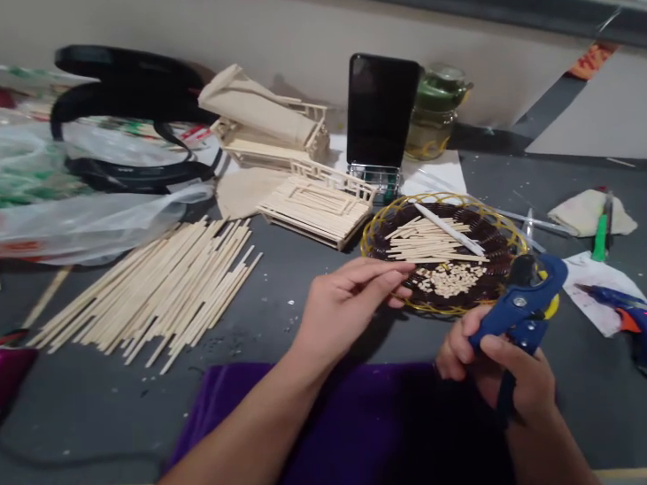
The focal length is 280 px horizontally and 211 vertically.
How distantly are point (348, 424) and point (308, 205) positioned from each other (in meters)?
0.314

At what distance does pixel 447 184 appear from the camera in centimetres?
41.7

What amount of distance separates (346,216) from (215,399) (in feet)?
0.920

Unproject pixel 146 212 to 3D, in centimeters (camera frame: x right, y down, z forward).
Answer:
(-19.5, -4.7, 39.1)

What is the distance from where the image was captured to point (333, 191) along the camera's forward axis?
0.372 metres

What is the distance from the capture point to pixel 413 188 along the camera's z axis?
414mm

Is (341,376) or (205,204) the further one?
(205,204)

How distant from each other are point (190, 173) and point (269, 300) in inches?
9.49

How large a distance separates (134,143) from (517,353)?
56.7 cm

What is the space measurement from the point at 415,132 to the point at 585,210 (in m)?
0.325

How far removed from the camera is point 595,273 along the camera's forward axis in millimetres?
324

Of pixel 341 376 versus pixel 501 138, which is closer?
pixel 341 376

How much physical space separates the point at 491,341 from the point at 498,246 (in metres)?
0.202

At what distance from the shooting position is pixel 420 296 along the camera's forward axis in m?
0.324

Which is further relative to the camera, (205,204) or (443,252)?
(205,204)

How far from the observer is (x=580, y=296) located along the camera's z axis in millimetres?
316

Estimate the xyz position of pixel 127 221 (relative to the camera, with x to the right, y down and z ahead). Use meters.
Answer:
(-0.209, -0.033, 0.384)

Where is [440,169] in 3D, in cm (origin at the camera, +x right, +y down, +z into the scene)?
(19.5, -16.5, 43.5)

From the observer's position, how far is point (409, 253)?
35.5 cm

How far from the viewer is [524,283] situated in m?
0.204

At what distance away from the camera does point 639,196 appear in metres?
0.382
